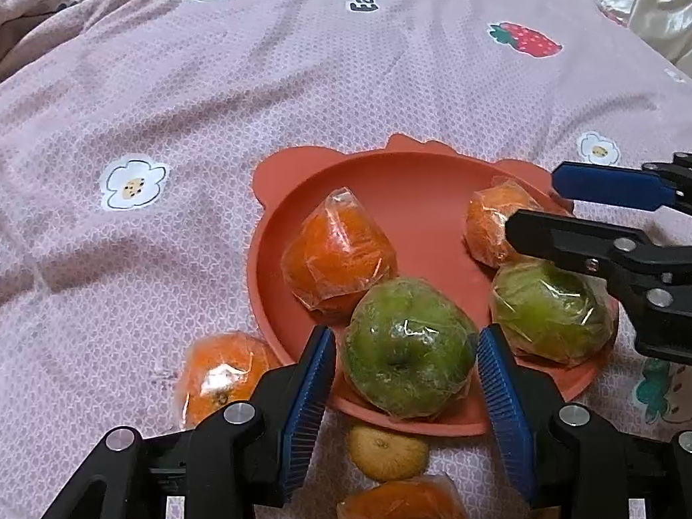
Prompt: Before I do anything, I need to know how wide the wrapped green apple at (410,347) is. Measure in centimetres. Use a full sentence.
Response: From the image, the width of the wrapped green apple at (410,347) is estimated at 4 cm.

Prompt: Say how far the wrapped green apple at (410,347) is from the orange plate at (405,185). Measure in centimetres. Use a full sentence.
Response: The vector from the wrapped green apple at (410,347) to the orange plate at (405,185) has a length of 10 cm.

Prompt: The orange plate at (405,185) vs the wrapped green apple at (410,347), which is nearer the lens? Use a full sentence.
Response: Weighing the orange plate at (405,185) against the wrapped green apple at (410,347) for camera distance, the nearer is the wrapped green apple.

